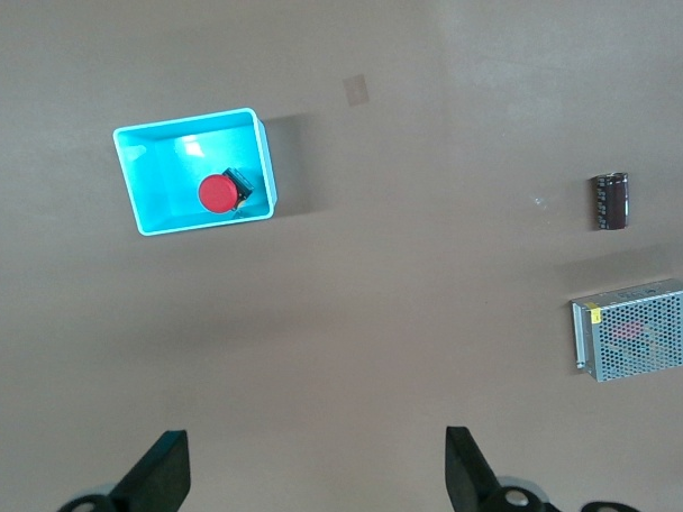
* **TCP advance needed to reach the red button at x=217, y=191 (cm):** 27.8
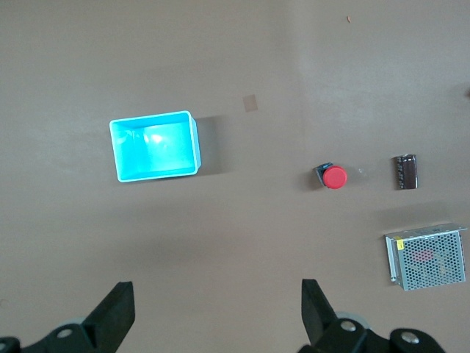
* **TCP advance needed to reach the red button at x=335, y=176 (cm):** 31.0
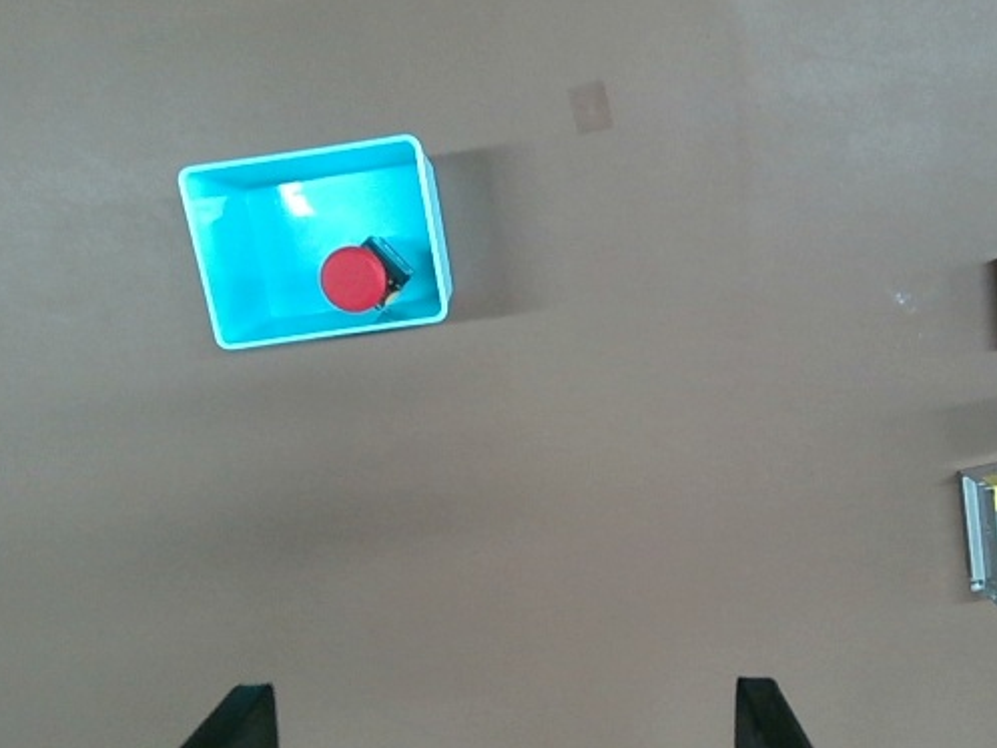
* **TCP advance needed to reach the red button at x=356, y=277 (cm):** 29.8
